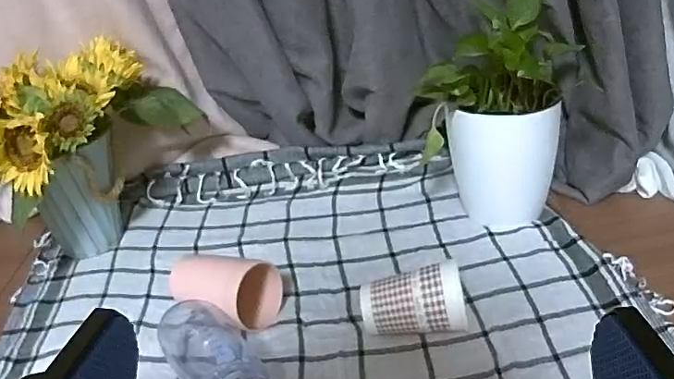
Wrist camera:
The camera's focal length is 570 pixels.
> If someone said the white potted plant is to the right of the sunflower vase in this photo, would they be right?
Yes
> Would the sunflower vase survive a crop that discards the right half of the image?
Yes
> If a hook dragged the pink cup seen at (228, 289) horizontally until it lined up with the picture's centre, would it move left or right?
Right
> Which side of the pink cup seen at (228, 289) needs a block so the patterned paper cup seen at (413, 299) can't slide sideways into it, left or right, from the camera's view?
Right
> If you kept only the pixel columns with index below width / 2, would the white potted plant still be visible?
No
